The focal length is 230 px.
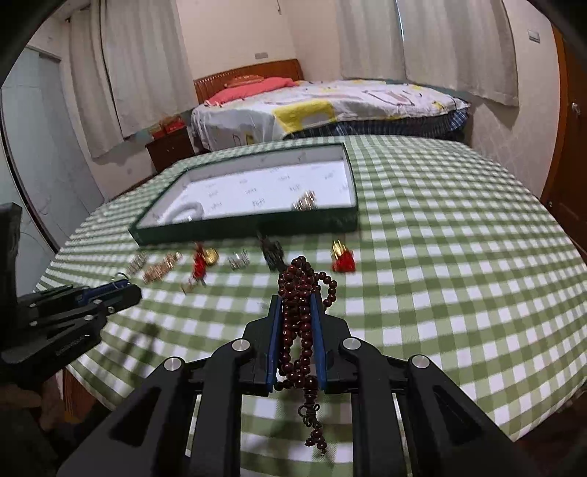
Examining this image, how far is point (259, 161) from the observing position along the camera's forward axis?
1.325ft

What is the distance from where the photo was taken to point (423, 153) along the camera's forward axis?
383 millimetres

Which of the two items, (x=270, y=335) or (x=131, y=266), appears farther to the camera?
(x=131, y=266)

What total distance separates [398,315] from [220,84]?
2787mm

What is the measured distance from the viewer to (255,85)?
5.978 feet

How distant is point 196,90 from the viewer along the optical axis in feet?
6.139

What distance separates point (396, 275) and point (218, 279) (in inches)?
6.83

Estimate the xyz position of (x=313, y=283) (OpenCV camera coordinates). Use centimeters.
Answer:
(1.0, 2.2, 13.3)

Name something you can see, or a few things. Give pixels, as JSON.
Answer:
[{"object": "dark red bead strand", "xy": [299, 323]}]

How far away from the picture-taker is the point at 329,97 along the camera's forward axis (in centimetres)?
70.8

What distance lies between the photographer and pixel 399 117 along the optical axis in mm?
796

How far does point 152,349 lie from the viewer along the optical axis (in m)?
0.165

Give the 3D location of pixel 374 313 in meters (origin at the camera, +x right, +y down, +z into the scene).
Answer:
(0.062, 0.054, 0.166)

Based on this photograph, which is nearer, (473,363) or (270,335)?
(270,335)

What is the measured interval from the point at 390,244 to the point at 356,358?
0.173m

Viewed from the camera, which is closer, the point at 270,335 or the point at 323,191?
the point at 270,335

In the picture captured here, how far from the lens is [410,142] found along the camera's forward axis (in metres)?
0.471

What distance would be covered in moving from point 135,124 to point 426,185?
2610mm
